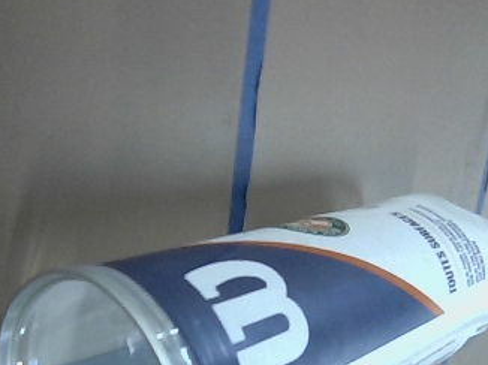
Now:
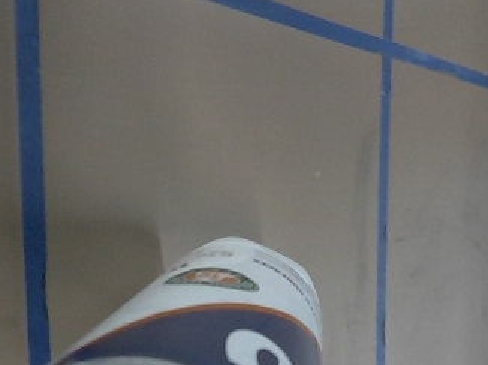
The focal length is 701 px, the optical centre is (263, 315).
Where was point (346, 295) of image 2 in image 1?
[471, 136]
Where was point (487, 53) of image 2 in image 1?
out of view
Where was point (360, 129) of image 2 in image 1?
out of view
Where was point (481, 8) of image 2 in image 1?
out of view
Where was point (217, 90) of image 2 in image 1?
out of view
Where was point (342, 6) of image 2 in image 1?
out of view
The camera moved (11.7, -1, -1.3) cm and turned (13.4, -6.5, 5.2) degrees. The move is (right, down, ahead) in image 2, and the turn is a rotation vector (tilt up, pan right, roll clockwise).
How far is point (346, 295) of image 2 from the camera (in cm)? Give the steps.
Same point in image 1: (471, 136)
Lens distortion: small
Without the rotation = (471, 136) rotated by (-13.4, 6.5, -5.2) degrees = (542, 278)
Parallax in x = 542 - 346 = 196 px
Pixels from centre = 542 - 263 = 279 px
Depth = (focal length * move right - pixels from centre * move ahead) / parallax = (701 * 11.7 - 279 * (-1.3)) / 196 = (8201.7 - (-362.7)) / 196 = 8564.4 / 196 = 43.7 cm
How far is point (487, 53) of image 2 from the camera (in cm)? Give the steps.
Same point in image 1: out of view, so can't triangulate
Estimated depth: about 52.5 cm
